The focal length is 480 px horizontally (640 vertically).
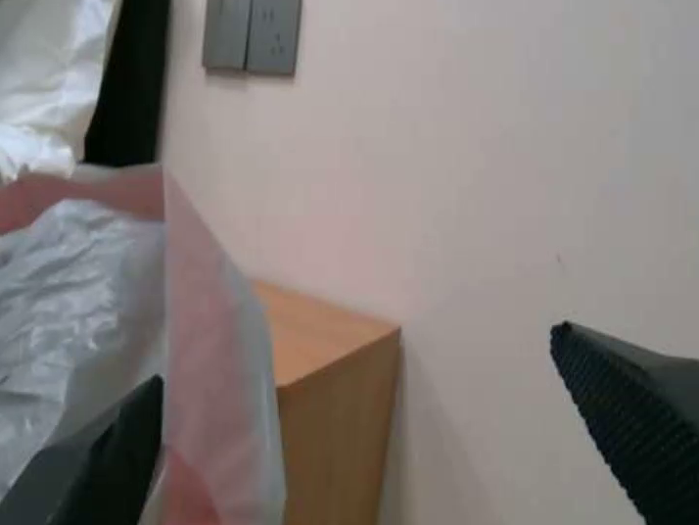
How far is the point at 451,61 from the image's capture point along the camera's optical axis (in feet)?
2.052

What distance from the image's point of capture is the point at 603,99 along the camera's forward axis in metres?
0.555

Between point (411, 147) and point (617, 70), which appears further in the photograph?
point (411, 147)

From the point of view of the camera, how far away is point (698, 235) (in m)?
0.520

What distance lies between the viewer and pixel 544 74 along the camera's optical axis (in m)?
0.580

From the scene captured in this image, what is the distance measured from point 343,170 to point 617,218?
0.348m

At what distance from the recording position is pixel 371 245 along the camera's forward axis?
67.4 centimetres

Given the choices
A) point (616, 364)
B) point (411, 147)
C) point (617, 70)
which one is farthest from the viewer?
point (411, 147)

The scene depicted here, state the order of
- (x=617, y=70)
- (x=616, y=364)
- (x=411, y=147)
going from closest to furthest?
(x=616, y=364), (x=617, y=70), (x=411, y=147)

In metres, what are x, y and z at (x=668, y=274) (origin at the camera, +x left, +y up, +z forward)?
(-0.347, -0.011, 0.531)

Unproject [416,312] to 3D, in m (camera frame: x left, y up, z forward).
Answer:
(-0.090, -0.052, 0.650)

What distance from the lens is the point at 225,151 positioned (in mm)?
773

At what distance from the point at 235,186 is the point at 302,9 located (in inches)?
8.94

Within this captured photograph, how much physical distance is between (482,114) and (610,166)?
15.3 centimetres

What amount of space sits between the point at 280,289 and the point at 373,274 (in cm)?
14.5

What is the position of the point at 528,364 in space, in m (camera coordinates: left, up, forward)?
(-0.220, -0.095, 0.592)

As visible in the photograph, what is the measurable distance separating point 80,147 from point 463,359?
0.609 meters

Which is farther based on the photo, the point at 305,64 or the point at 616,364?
the point at 305,64

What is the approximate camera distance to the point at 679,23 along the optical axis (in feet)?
1.721

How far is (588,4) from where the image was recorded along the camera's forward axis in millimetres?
559

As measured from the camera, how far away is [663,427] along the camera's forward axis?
3.43 inches

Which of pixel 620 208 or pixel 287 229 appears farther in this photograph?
pixel 287 229

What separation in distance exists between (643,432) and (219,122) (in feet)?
2.496
